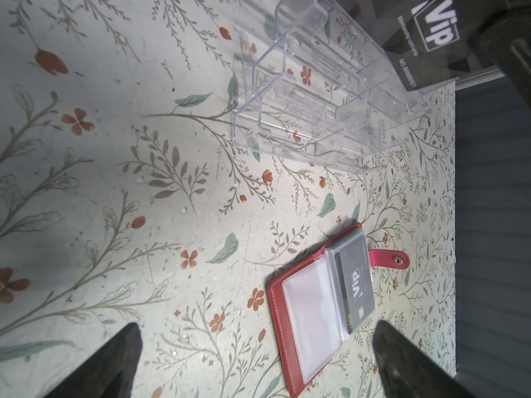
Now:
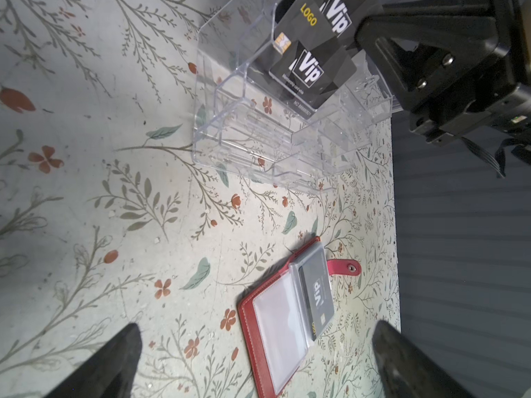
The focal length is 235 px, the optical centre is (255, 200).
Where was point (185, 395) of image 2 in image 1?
[209, 368]
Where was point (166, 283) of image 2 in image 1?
[192, 255]
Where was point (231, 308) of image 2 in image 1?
[260, 288]
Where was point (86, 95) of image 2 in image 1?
[116, 59]
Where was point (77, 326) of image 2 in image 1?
[105, 286]
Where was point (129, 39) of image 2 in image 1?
[159, 2]
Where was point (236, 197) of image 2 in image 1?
[267, 173]
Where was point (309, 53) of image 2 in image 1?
moved
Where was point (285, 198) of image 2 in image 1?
[322, 178]
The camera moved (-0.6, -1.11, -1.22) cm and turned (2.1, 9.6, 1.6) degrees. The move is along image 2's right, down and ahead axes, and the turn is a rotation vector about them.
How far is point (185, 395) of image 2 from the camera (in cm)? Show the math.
Same point in image 1: (209, 368)
Lens distortion: small, but non-square pixels can throw off triangulation
Depth ≈ 16.1 cm
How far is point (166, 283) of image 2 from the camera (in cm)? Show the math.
Same point in image 1: (192, 255)
Lens distortion: small
Without the rotation = (192, 255) rotated by (-2.1, -9.6, -1.6) degrees = (148, 270)
Parallax in x = 148 - 166 = -18 px
Pixels from centre = 148 - 255 = -107 px
Depth = (focal length × move right - pixels from centre × move ahead) / parallax = (235 × (-0.6) - (-107) × (-1.22)) / (-18) = (-141 - 130.54) / (-18) = -271.54 / (-18) = 15.1 cm
